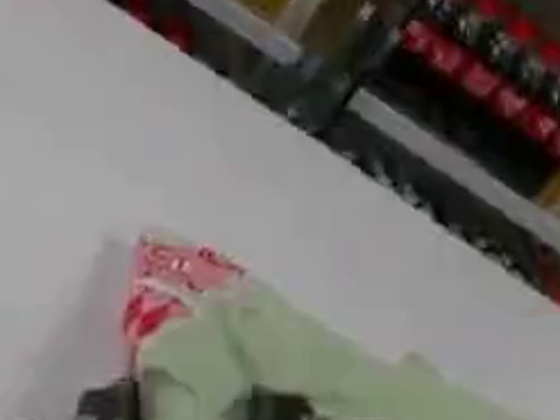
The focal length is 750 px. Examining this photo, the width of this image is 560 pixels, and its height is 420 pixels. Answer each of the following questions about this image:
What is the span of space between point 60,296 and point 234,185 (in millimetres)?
188

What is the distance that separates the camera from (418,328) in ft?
1.445

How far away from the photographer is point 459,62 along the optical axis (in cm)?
135.8

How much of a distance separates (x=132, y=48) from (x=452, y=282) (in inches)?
10.72

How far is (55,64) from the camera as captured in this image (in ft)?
1.290

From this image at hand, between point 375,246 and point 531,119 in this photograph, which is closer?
point 375,246

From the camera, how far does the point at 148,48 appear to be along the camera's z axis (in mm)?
514

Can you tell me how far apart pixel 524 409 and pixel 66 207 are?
0.952 ft

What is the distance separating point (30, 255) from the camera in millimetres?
255

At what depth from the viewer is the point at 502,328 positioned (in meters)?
0.541

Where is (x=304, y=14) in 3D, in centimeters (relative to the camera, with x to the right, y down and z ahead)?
(3.4, -32.4, 127.9)

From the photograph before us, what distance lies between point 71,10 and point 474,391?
333 millimetres

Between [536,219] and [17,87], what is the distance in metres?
1.276

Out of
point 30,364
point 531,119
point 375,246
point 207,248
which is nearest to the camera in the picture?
point 30,364

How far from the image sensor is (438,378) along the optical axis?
400 millimetres

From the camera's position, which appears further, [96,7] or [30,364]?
[96,7]

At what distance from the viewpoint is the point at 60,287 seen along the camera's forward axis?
9.97 inches

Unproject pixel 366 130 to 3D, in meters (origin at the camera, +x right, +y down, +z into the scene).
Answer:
(0.166, -0.161, 1.590)

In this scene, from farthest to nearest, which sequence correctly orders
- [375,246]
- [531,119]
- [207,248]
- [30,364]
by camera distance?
[531,119] → [375,246] → [207,248] → [30,364]

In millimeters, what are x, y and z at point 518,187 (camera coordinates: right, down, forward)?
(426, -41, 1477)

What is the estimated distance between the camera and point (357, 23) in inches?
47.55

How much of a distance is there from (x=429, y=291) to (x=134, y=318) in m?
0.279
